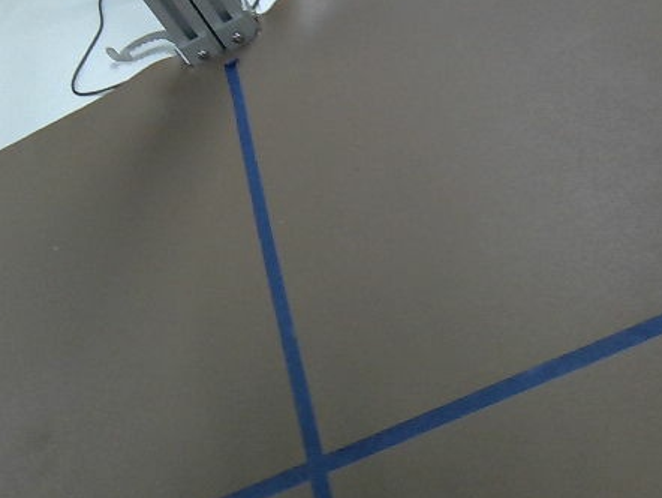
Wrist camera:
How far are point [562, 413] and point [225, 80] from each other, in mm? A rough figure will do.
384 mm.
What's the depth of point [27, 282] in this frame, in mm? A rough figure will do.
546 mm.
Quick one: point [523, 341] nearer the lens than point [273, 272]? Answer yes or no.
Yes.
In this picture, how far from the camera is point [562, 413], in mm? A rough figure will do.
335 mm.
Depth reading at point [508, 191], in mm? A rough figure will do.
412 mm.
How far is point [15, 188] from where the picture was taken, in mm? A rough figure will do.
616 mm.
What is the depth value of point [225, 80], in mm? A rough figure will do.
577 mm.
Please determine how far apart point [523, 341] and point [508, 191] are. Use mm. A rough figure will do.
98 mm.
